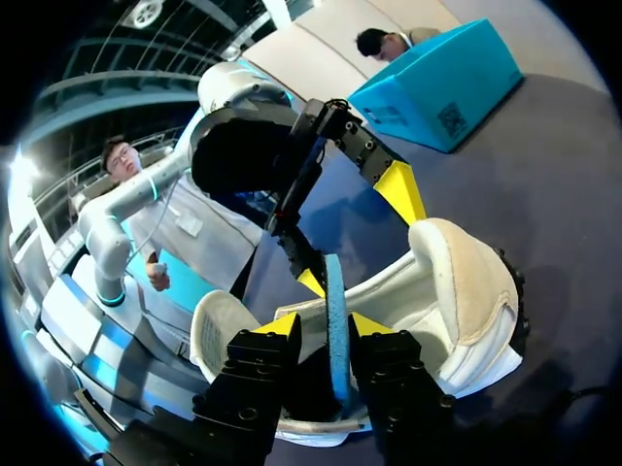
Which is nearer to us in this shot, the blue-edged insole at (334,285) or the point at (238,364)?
The point at (238,364)
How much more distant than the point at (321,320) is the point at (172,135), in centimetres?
Around 381.0 centimeters
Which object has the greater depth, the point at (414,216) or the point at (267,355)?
The point at (414,216)
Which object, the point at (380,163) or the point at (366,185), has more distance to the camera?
The point at (366,185)
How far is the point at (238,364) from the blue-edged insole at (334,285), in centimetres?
Around 5.8 centimeters
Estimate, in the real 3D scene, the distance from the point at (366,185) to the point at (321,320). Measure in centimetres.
Around 33.1 centimeters
